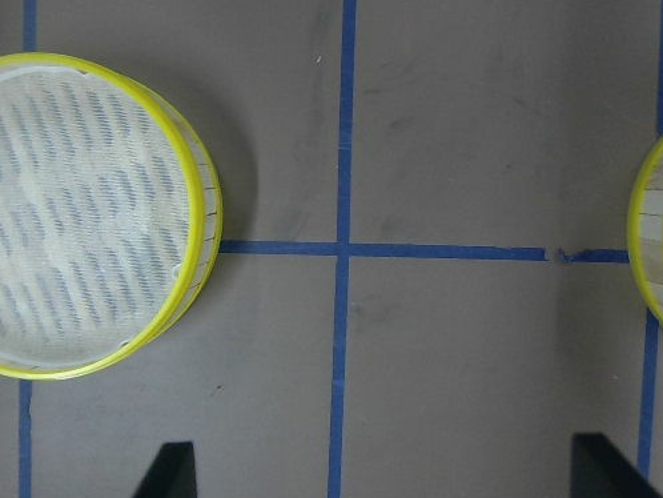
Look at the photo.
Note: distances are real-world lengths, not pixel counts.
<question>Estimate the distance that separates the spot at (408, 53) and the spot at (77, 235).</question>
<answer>approximately 27.8 centimetres</answer>
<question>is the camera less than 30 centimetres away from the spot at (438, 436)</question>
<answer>nope</answer>
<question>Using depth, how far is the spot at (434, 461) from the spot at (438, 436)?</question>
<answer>approximately 2.0 centimetres</answer>
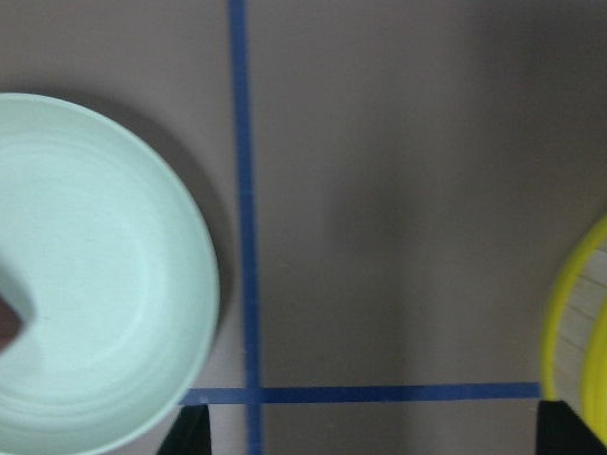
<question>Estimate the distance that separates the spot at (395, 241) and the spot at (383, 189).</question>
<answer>approximately 3.1 centimetres</answer>
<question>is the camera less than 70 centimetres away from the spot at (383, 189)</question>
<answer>yep</answer>
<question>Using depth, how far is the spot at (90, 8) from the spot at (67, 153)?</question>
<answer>approximately 8.1 centimetres</answer>
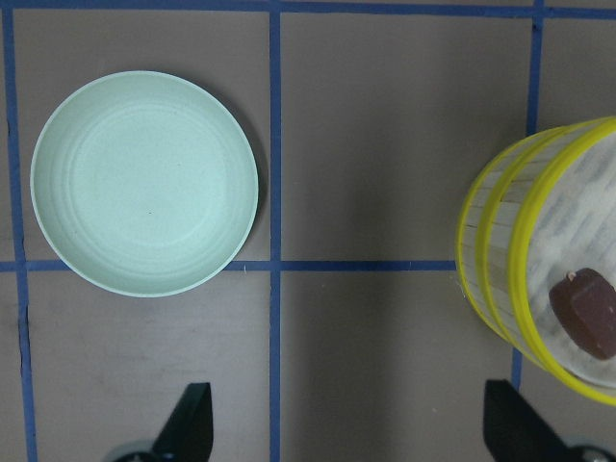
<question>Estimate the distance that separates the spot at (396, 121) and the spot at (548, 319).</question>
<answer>approximately 21.5 centimetres</answer>
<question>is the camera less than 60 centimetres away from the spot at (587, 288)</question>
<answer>yep</answer>
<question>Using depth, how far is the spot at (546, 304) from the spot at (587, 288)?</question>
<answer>approximately 3.0 centimetres</answer>
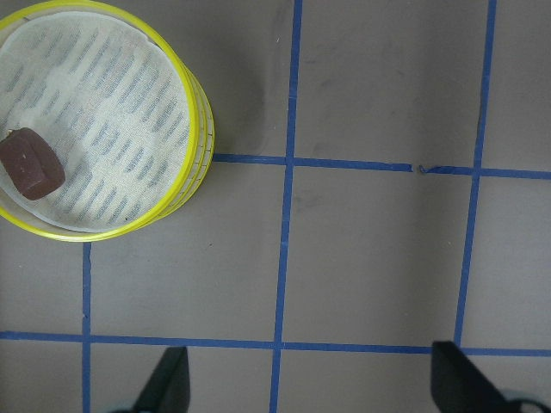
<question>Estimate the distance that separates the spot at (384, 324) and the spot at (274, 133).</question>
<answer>approximately 28.6 centimetres</answer>
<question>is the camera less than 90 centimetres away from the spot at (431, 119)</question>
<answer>yep</answer>
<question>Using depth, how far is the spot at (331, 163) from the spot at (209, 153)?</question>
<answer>approximately 14.9 centimetres</answer>
